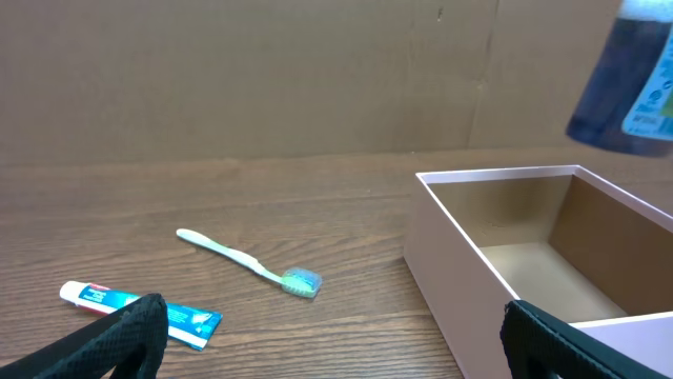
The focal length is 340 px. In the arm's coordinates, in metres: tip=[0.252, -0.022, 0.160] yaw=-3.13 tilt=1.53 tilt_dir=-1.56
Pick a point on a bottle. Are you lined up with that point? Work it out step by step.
Bottle: pixel (623, 116)
Where the gripper would land if lowered vertically: below the image
Error right in the image ~ 0.193 m
Error up in the image ~ 0.159 m
Image right, in the arm's axes = (cos(yaw), sin(yaw)) = (cos(-3.13), sin(-3.13)) = (-1.000, -0.012)
Image up, in the arm's axes = (-sin(yaw), cos(yaw)) = (0.012, -1.000)
Move = error right * image right + error up * image up = 0.193 * (-1.000, -0.012) + 0.159 * (0.012, -1.000) = (-0.191, -0.161) m
Goal = tip + move = (0.252, -0.022) + (-0.191, -0.161) = (0.061, -0.183) m
Distance to move = sqrt((-0.191)**2 + (-0.161)**2) = 0.250 m
Lined up (within 0.02 m)? 0.250 >= 0.02, so no
